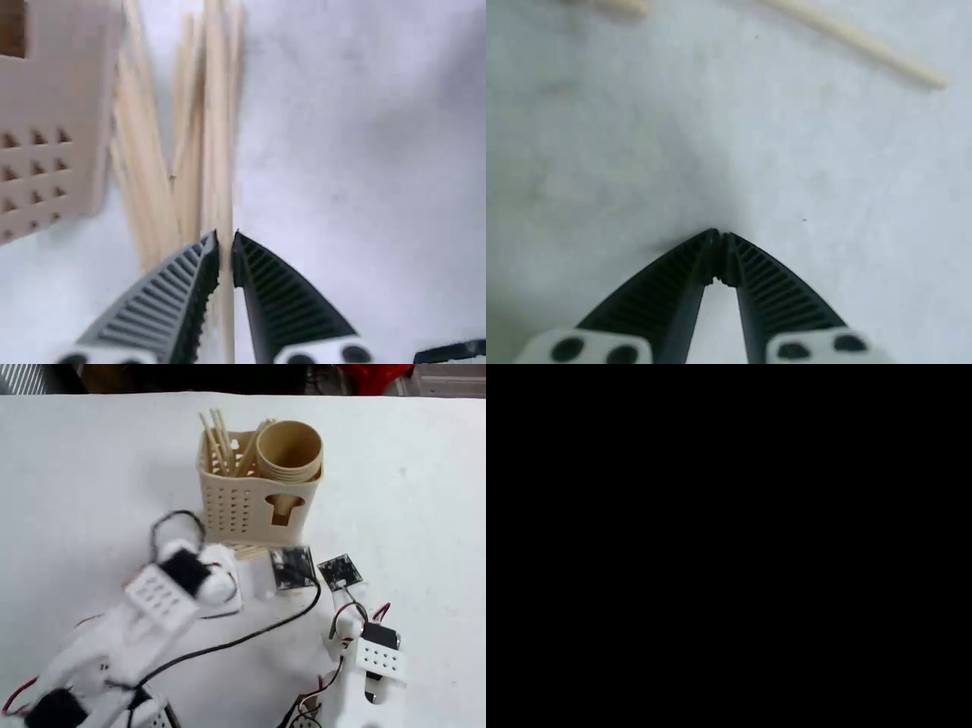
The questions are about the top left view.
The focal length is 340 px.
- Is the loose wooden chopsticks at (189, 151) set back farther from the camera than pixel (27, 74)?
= yes
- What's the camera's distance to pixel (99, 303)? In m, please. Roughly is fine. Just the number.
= 0.24
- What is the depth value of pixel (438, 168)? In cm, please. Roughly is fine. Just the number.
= 18
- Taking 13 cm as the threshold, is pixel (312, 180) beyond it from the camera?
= yes
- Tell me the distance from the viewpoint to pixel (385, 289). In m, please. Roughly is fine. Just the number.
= 0.20
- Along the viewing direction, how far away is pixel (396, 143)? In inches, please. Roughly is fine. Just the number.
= 7
